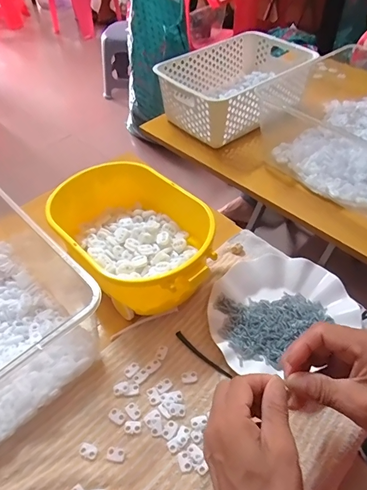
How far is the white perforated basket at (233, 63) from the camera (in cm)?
80.9
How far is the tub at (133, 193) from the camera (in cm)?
51.4
